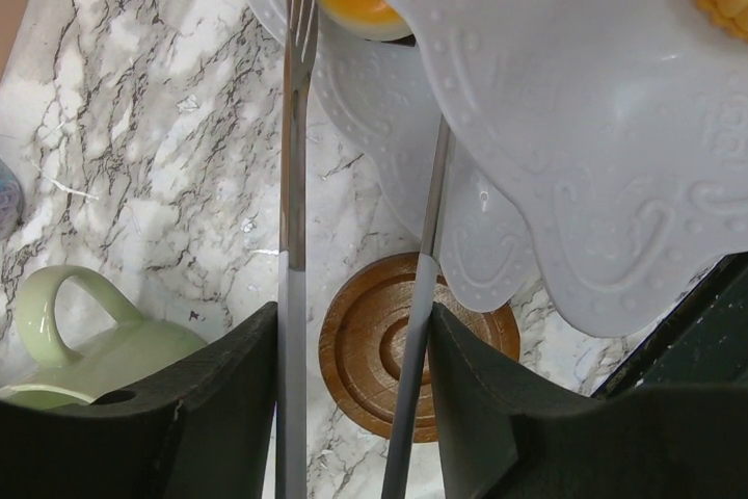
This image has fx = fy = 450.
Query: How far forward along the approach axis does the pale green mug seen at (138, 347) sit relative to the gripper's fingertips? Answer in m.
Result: 0.023 metres forward.
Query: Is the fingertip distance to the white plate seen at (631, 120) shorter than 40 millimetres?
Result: nope
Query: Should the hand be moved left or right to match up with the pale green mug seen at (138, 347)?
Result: Looks like left.
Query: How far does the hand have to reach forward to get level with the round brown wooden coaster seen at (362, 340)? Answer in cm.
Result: About 4.2 centimetres.
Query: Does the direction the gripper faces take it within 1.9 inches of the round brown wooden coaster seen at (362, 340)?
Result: nope
